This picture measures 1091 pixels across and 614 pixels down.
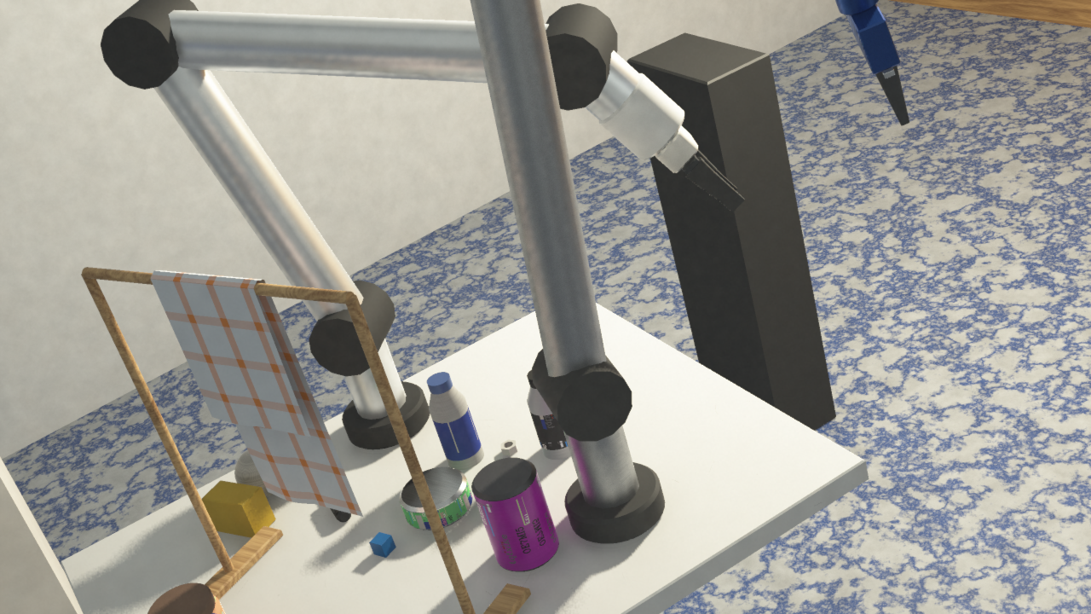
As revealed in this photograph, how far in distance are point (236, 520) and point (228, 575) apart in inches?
3.44

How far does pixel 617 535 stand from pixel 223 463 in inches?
93.03

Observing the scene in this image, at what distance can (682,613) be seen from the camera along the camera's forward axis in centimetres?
271.9

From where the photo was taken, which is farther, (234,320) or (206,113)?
(206,113)

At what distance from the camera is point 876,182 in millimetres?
4094

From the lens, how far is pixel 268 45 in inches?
60.67

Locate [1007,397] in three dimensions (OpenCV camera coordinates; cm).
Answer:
(103.7, 20.4, 304.5)

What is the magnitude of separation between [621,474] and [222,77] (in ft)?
9.473

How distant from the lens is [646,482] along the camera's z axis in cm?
153.8

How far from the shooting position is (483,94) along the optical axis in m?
4.565

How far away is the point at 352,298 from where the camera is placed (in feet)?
4.016

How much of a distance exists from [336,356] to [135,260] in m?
2.513

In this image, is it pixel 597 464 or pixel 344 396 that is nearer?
pixel 597 464

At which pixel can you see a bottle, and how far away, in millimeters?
[453,423], 1679 millimeters

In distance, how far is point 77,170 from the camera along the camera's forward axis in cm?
388.7

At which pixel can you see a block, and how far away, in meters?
(238, 508), 1.679 meters

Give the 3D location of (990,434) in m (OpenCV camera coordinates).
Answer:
(0.969, 0.277, 2.951)

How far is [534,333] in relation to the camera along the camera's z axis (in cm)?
196.3
